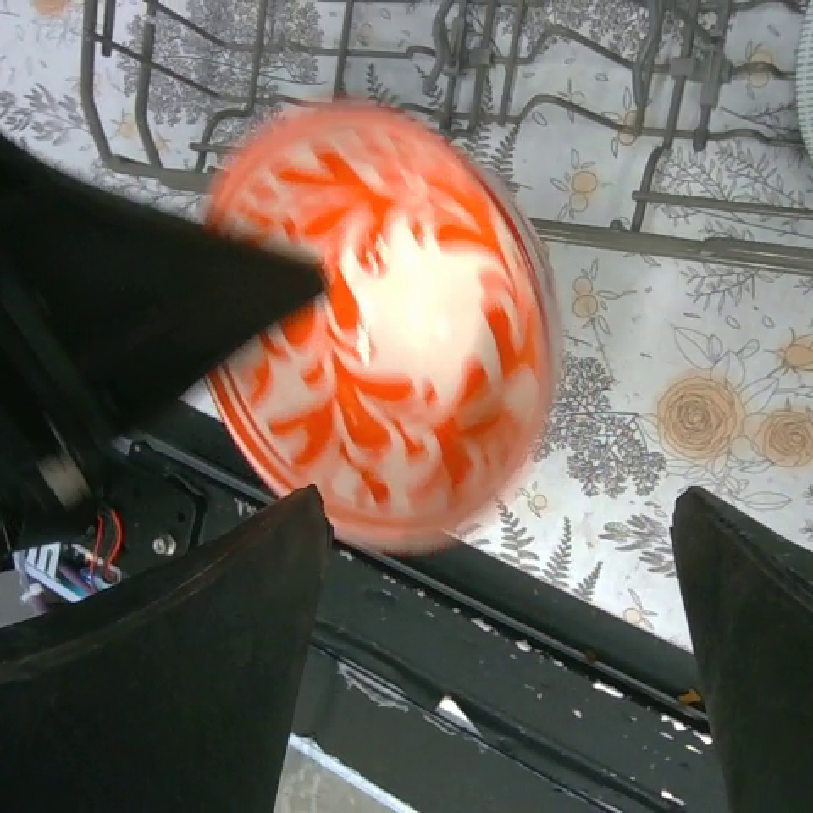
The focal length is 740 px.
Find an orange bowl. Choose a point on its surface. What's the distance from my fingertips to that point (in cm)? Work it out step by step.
Where the fingertips would meet: pixel (497, 505), depth ≈ 14.9 cm
Orange bowl: pixel (381, 402), depth ≈ 22.7 cm
Ahead = object depth - fingertip depth = 22.7 - 14.9 = 7.8 cm
Right of the fingertips ≈ -3.6 cm
Down from the fingertips ≈ -2.2 cm
Total distance = √(ahead² + right² + down²) = √(7.8² + (-3.6)² + (-2.2)²) = 8.9 cm
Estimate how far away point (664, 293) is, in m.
0.35
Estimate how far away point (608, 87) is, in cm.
35.5
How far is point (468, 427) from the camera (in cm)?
21.3
